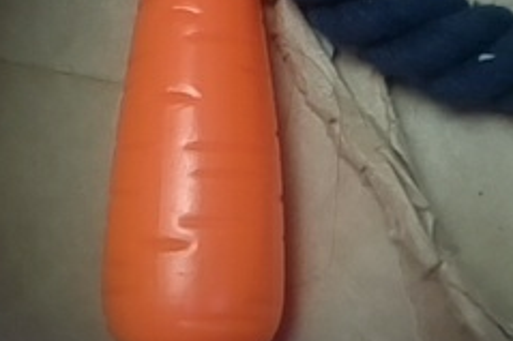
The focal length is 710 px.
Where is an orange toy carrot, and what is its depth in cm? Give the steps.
Location: (194, 232)
Endpoints: (112, 196), (280, 196)
Apparent span = 280 - 112 = 168 px
Real span ~ 2.9 cm
Depth = focal length * real span / apparent span = 710 * 2.9 / 168 = 12.3 cm
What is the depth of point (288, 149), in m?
0.139
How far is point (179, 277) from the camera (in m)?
0.116
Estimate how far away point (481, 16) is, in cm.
12.6
